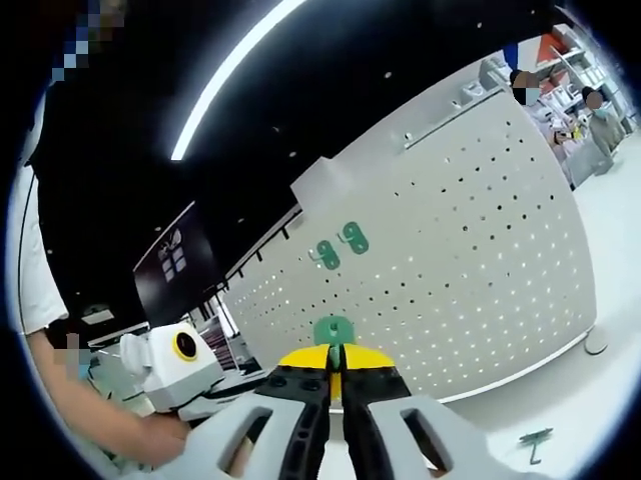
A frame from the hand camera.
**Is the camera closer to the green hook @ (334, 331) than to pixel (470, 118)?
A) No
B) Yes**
B)

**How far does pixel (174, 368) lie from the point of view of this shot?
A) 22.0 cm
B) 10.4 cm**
B)

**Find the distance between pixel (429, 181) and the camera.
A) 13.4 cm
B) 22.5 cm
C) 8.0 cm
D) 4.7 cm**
B)

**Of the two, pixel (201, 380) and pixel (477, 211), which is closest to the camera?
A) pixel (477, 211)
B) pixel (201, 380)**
B)

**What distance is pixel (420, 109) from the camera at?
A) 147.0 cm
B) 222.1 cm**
B)

